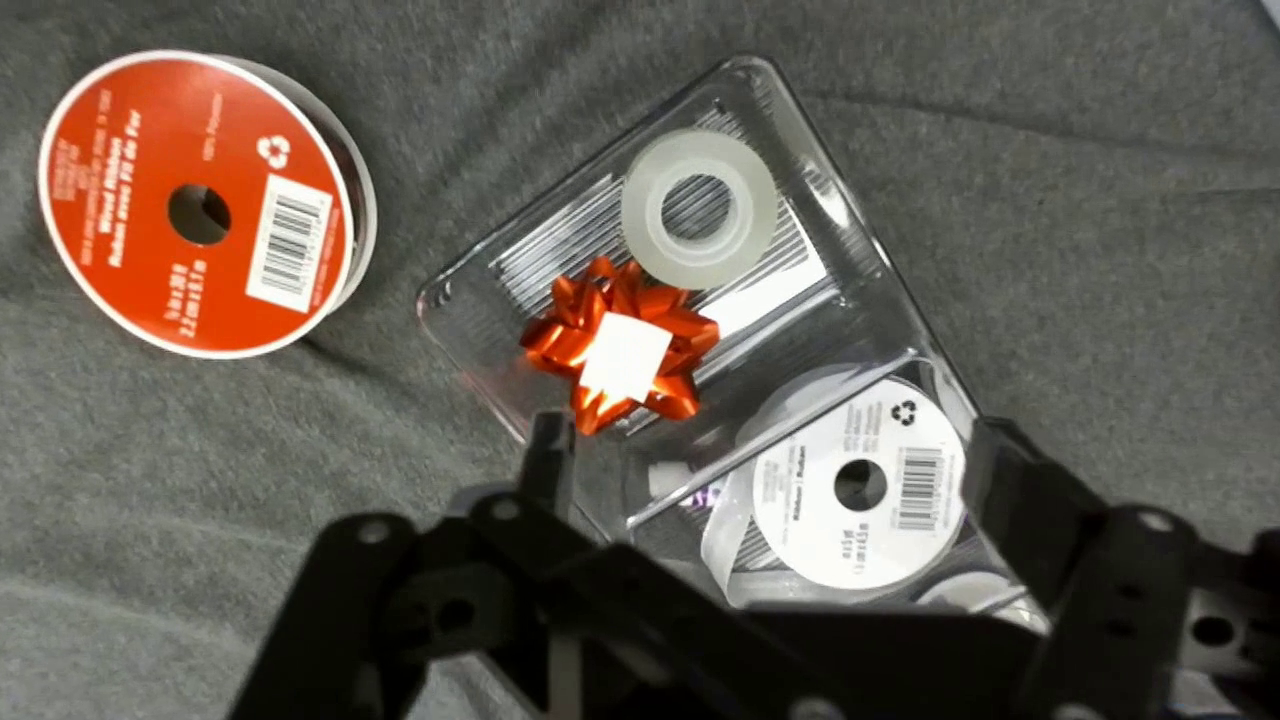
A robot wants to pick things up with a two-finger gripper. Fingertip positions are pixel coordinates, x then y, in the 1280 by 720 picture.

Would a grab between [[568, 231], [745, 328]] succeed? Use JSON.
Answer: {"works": true}

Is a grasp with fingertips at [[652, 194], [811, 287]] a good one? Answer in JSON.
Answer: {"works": false, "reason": "finger_hits_object"}

